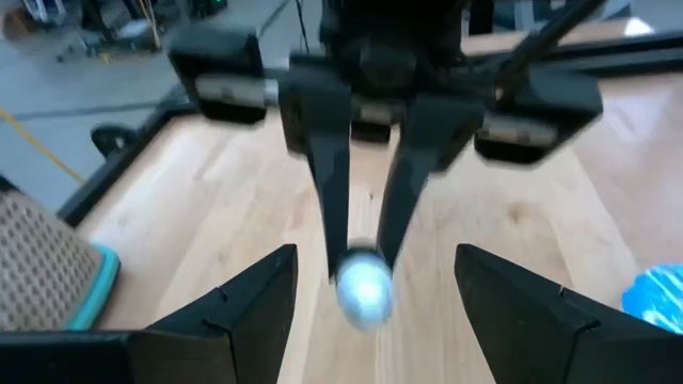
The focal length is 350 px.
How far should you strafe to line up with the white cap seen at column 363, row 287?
Left by 0.4 centimetres.
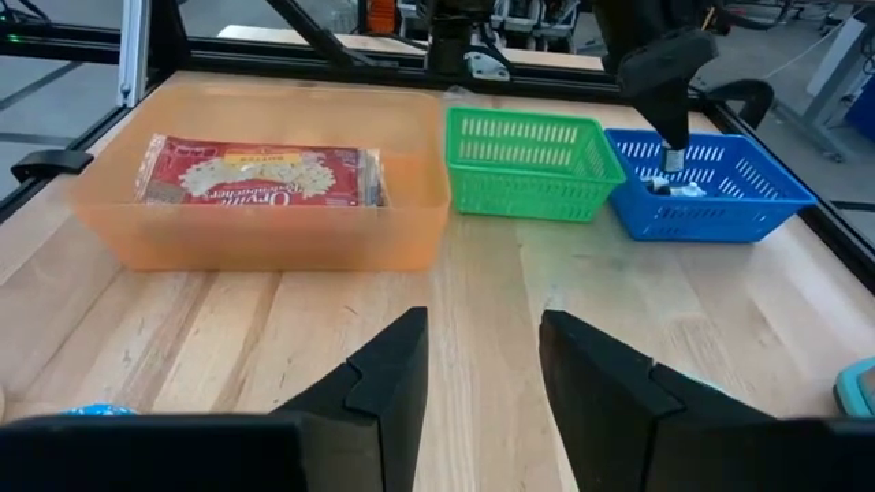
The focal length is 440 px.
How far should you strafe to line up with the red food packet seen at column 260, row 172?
Left by 15.6 centimetres.
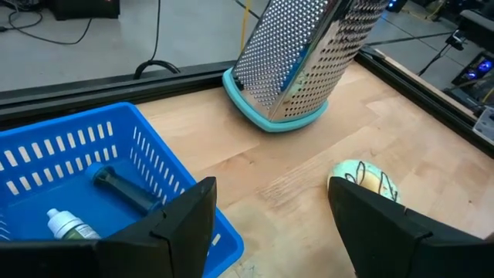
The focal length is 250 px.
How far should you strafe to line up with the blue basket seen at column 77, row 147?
Left by 14.7 centimetres.
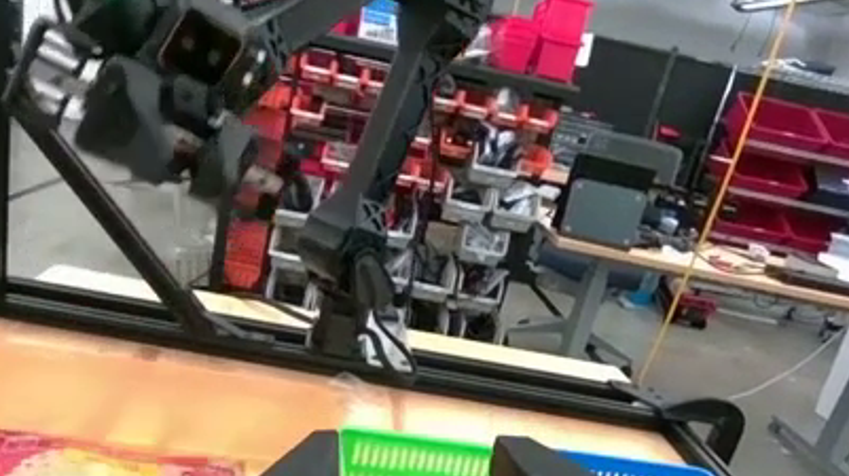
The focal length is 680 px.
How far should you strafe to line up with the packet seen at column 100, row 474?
Left by 15.9 centimetres.
